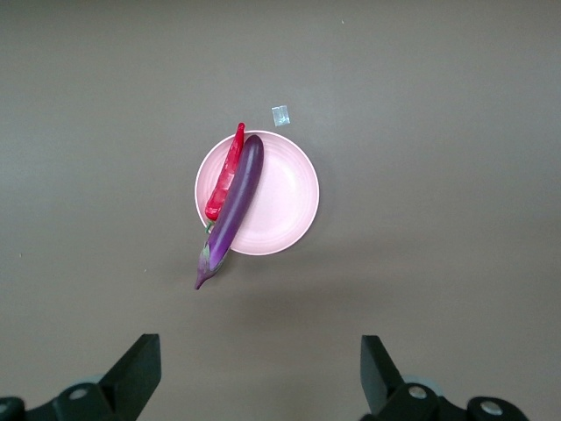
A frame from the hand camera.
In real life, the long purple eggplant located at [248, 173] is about 24 cm long.
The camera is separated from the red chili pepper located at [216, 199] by 53 cm.
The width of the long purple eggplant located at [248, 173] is 4 cm.
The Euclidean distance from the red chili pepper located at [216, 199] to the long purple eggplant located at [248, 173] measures 7 cm.
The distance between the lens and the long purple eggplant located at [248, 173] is 51 cm.
